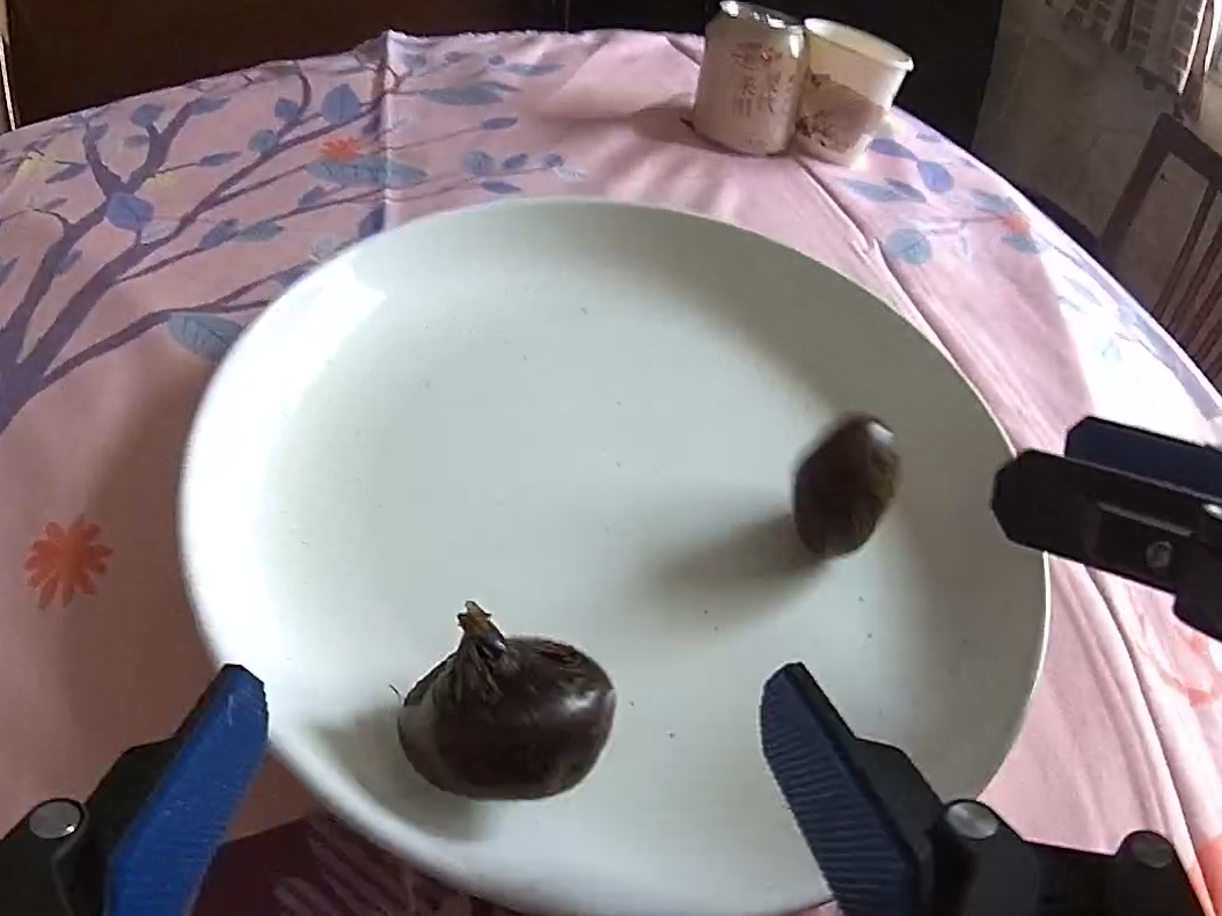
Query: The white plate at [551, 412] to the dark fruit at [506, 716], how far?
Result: 12.3 centimetres
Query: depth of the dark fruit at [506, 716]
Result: It's about 13.5 centimetres away.
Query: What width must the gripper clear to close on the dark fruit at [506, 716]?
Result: My estimate is 4.1 centimetres.
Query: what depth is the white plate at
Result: The camera is 23.5 centimetres from the white plate.
